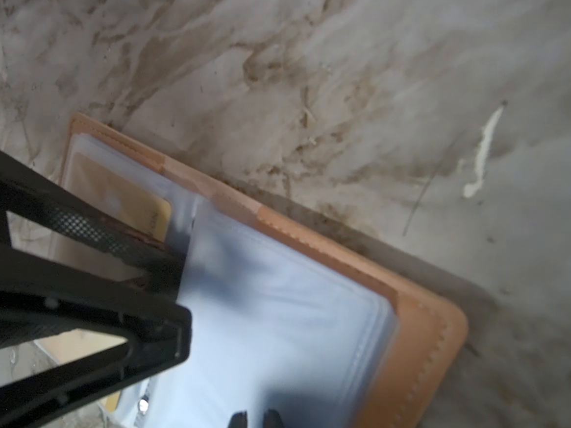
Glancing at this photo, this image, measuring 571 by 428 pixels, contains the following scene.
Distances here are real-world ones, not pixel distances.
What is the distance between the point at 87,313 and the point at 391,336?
70mm

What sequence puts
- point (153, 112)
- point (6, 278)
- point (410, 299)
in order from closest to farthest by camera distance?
point (6, 278), point (410, 299), point (153, 112)

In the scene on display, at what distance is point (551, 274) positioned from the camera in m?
0.071

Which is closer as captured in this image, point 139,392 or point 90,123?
point 139,392

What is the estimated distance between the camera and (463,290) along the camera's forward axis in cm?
7.8

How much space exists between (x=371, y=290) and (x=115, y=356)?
0.065m

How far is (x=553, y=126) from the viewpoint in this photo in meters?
0.073

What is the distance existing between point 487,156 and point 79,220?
10.9 cm

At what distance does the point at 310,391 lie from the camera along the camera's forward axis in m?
0.085

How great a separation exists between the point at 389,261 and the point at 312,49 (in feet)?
0.193

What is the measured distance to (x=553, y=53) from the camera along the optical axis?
0.074 m

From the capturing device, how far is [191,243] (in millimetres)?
106

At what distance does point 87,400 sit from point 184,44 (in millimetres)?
110

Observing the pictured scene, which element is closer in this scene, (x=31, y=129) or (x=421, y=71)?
(x=421, y=71)

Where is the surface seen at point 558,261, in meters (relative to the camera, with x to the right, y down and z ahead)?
(0.055, 0.009, 0.071)

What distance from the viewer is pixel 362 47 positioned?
9.1cm

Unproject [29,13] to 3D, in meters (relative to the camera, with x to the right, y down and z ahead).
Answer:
(-0.137, -0.100, 0.173)

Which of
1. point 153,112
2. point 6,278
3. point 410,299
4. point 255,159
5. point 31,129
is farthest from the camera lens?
point 31,129

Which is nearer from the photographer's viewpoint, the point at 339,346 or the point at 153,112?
the point at 339,346

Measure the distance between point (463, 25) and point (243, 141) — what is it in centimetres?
6.2

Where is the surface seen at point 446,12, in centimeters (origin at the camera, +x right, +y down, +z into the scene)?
(3.6, -4.3, 8.3)

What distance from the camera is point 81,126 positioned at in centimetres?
14.6

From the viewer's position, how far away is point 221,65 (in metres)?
0.112
